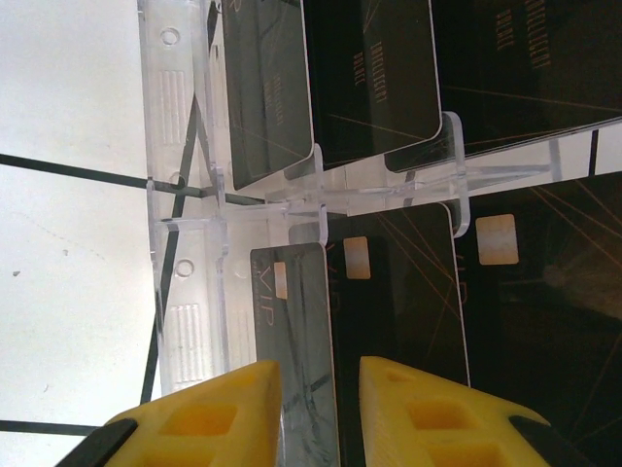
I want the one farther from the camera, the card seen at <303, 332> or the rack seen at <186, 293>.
the rack
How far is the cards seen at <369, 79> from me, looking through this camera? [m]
0.094 m
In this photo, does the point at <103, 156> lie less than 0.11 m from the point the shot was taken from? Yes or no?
no
